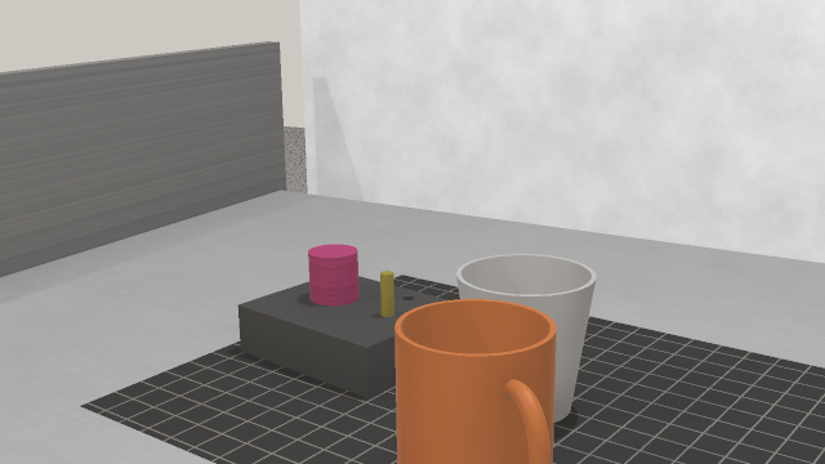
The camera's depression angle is 15°.
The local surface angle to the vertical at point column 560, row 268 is 9°.
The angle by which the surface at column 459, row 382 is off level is 90°.
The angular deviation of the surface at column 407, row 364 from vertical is 0°.
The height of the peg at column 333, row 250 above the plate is 3.7 cm.
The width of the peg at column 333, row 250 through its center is 3.7 cm.
